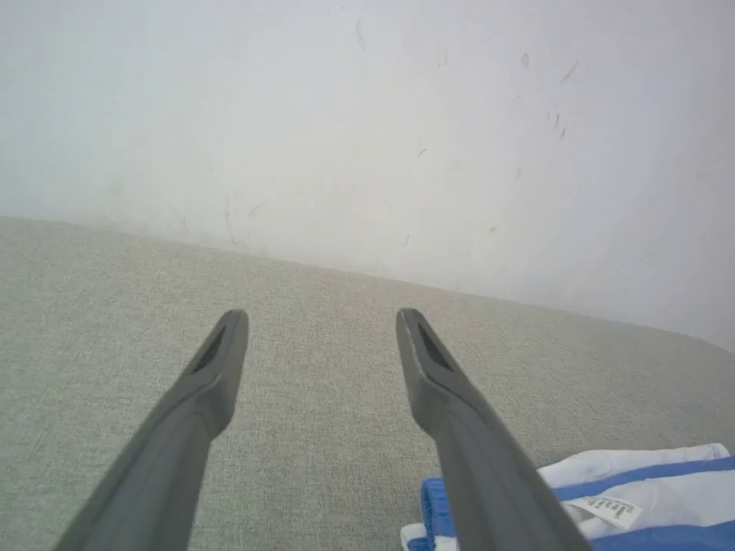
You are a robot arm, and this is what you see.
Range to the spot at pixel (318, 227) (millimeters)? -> 555
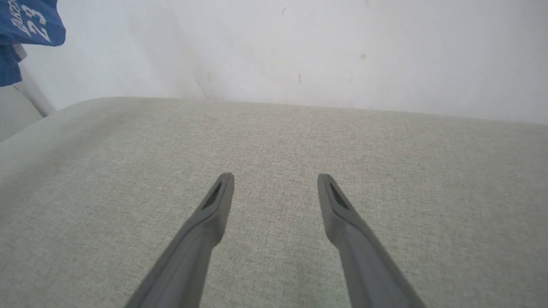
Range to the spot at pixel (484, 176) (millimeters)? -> 194
